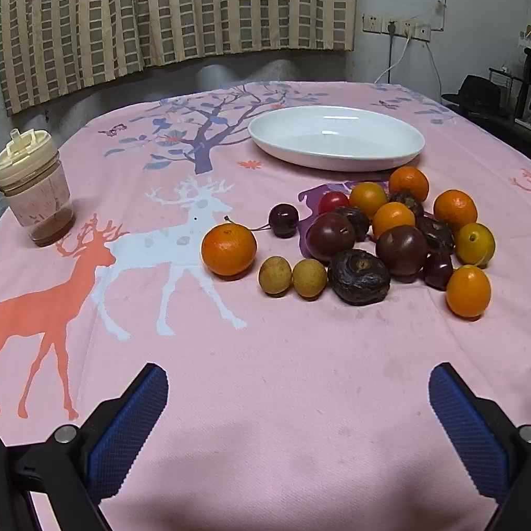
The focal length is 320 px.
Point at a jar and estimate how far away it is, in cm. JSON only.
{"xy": [31, 171], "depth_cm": 23.1}
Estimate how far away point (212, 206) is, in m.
0.33
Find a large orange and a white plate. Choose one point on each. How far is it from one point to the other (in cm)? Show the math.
Large orange: pixel (228, 247), depth ≈ 23.4 cm
White plate: pixel (315, 136), depth ≈ 47.2 cm
Gap across the image ≈ 21.6 cm
Depth gap = 47.2 - 23.4 = 23.8 cm
Distance = sqrt(gap across the image^2 + depth gap^2) = sqrt(21.6^2 + 23.8^2) = 32.1 cm
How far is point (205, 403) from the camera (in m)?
0.17
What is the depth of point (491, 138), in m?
0.51
